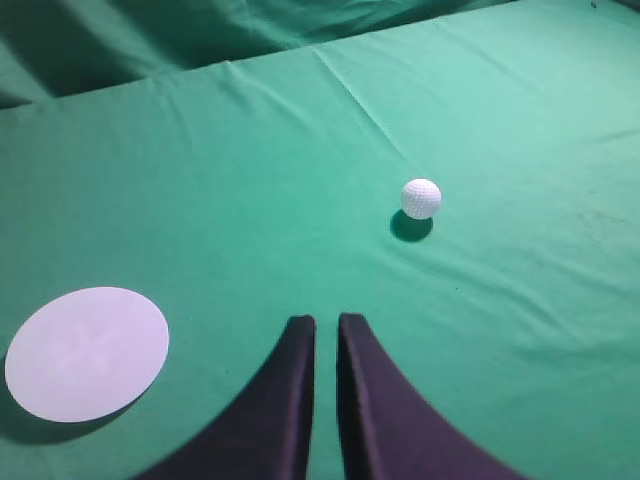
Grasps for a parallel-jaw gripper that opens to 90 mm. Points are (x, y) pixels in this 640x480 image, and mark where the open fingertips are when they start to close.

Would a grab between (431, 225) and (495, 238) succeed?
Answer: No

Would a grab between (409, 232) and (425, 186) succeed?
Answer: Yes

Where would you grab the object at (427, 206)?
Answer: [[389, 204], [449, 215]]

